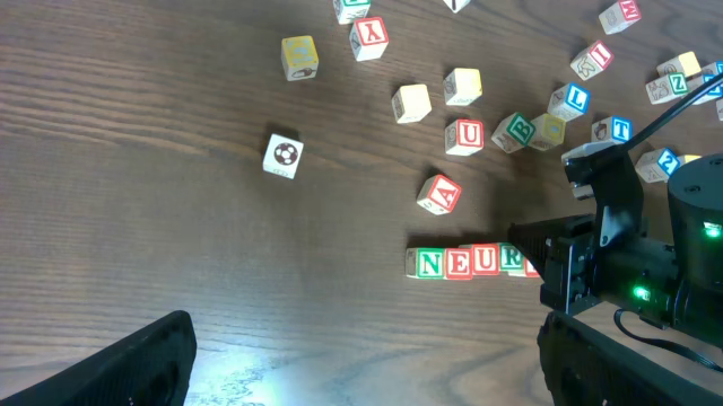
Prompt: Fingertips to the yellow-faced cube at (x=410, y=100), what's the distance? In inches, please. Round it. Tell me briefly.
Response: Around 13 in to the yellow-faced cube at (x=410, y=100).

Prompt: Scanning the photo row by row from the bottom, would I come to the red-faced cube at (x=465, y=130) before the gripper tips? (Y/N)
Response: N.

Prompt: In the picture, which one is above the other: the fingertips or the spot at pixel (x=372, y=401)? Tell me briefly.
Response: In the picture, the fingertips are above the spot at pixel (x=372, y=401).

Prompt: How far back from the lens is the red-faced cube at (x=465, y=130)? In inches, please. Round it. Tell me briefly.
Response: Somewhere near 15 in.

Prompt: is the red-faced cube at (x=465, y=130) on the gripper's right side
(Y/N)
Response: Y.

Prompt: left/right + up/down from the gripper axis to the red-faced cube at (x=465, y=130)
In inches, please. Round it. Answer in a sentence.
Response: Go 4 in right and 1 in down.

